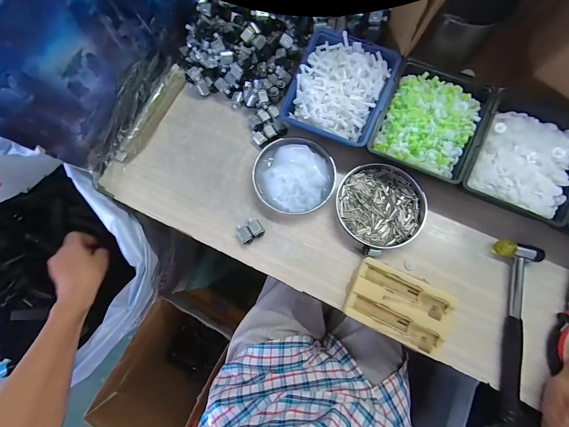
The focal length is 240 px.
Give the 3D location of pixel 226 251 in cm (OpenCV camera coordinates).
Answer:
(-9.2, 6.1, 38.0)

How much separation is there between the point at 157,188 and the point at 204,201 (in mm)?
84

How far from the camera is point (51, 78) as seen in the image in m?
0.293

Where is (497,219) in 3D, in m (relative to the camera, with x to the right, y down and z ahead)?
(0.347, 0.009, 0.392)

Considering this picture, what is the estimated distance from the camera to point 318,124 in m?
0.377

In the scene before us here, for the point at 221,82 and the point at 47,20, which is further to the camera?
the point at 221,82

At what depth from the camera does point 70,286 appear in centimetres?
35.7

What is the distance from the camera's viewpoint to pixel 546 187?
0.342 meters

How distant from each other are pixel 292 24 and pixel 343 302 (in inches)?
19.61

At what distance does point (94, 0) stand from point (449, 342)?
0.645 metres

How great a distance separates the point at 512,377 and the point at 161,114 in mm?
682

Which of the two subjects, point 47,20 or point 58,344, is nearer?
point 47,20

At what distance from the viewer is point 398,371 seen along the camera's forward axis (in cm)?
41.2

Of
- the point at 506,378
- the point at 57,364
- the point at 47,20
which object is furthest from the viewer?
the point at 506,378

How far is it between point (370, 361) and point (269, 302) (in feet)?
0.646

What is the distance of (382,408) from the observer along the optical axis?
15.08 inches

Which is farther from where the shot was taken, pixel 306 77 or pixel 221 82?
pixel 221 82

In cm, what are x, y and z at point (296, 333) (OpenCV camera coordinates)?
(2.2, 21.3, 42.6)

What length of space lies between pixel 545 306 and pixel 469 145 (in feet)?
0.883

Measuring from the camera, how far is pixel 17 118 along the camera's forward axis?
276 mm

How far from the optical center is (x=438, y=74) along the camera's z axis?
1.208 feet

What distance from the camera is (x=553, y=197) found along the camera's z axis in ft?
1.113

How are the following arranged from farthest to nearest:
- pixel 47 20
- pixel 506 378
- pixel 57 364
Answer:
1. pixel 506 378
2. pixel 57 364
3. pixel 47 20
